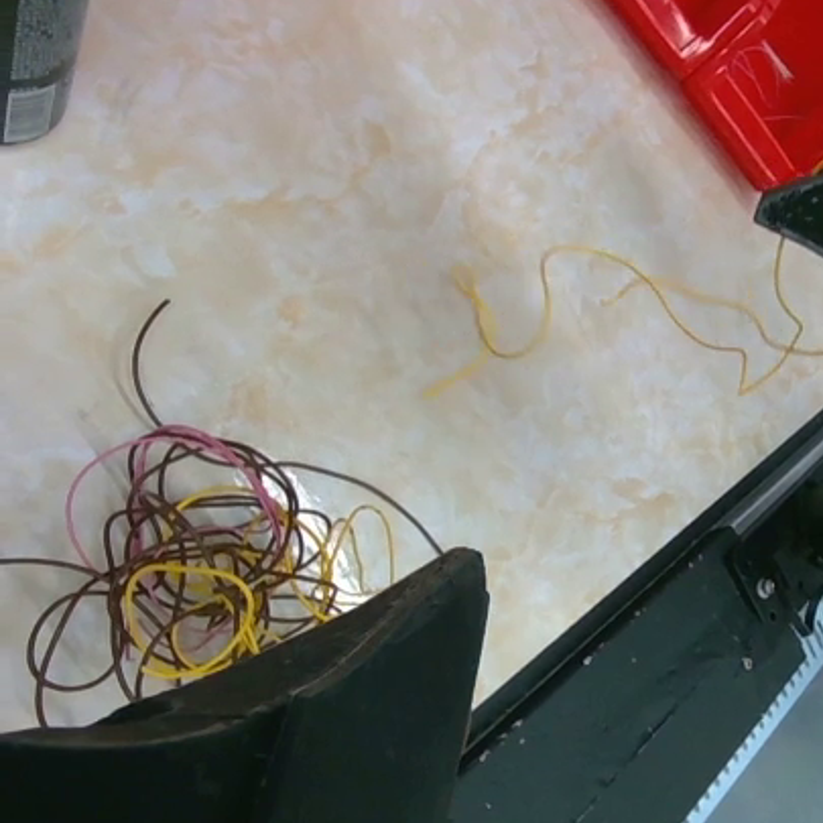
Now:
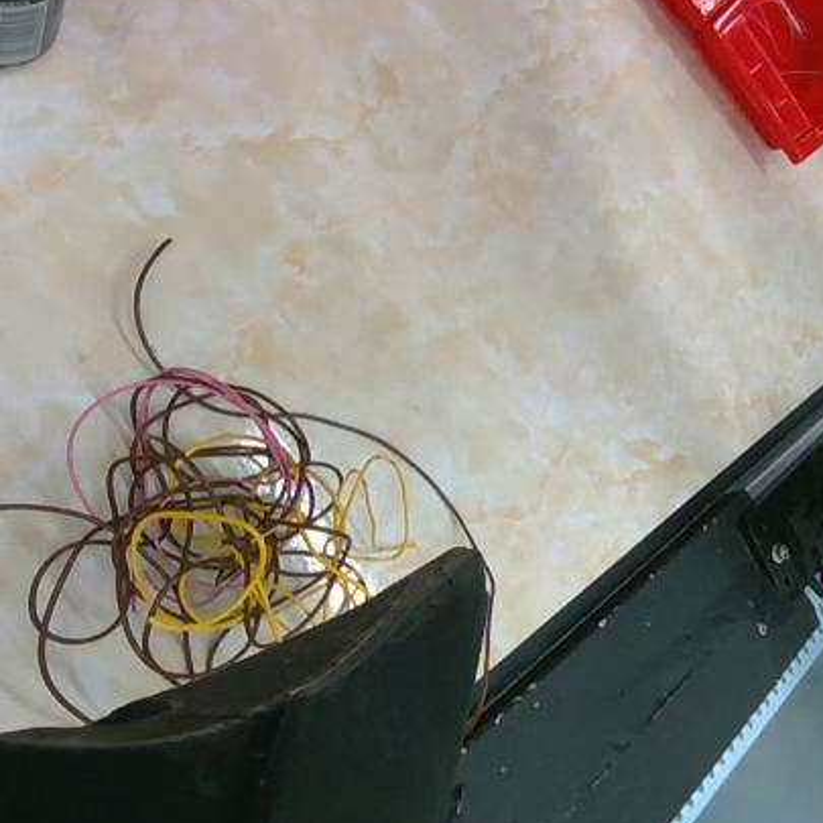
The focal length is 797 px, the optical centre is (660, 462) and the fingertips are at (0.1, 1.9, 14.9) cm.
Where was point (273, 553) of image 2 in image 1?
[263, 600]
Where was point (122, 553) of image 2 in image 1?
[118, 603]
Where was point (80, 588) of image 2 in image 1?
[78, 636]
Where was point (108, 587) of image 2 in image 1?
[104, 635]
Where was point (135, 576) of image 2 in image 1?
[129, 624]
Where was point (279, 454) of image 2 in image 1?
[268, 504]
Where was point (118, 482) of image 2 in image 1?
[115, 534]
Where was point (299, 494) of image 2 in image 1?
[289, 542]
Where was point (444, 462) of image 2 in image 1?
[431, 506]
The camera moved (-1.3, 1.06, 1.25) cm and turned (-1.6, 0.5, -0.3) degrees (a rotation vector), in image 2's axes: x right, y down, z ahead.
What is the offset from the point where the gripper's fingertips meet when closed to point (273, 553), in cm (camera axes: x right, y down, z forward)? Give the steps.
Same point in image 1: (263, 600)
Lens distortion: small
With the camera's turn undone = (263, 600) rotated by (1.6, -0.5, 0.3) degrees = (255, 576)
Disparity in y = 576 − 553 = 23 px
Pixels from centre = 576 − 462 = 114 px
Depth = (focal length × move down − pixels from centre × move ahead) ÷ disparity = (797 × 1.06 − 114 × 1.25) ÷ 23 = (844.82 − 142.5) ÷ 23 = 702.32 ÷ 23 = 30.5 cm
Right of the camera = (x − centre x) × depth ÷ focal length = (273 − 660) × 30.5 ÷ 797 = -14.8 cm
Down from the camera = (y − centre y) × depth ÷ focal length = (553 − 462) × 30.5 ÷ 797 = 3.5 cm
From the fingertips = (right, down, depth) − fingertips = (-14.8, 3.5, 30.5) − (0.1, 1.9, 14.9) = (-14.9, 1.6, 15.6) cm
Is that point where the fingertips would close? no
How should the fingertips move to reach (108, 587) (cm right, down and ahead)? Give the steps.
Same point in image 1: (104, 635)
Lens distortion: small
With the camera's turn undone = (104, 635) rotated by (1.6, -0.5, 0.3) degrees = (96, 610)
Disparity in y = 610 − 587 = 23 px
Pixels from centre = 610 − 462 = 148 px
Depth = (focal length × move down − pixels from centre × move ahead) ÷ disparity = (797 × 1.06 − 148 × 1.25) ÷ 23 = (844.82 − 185) ÷ 23 = 659.82 ÷ 23 = 28.7 cm
Right of the camera ≈ -20.2 cm
Down from the camera ≈ 4.6 cm
From the fingertips = (right, down, depth) − fingertips = (-20.2, 4.6, 28.7) − (0.1, 1.9, 14.9) = (-20.3, 2.7, 13.8) cm
Is that point where the fingertips would close? no
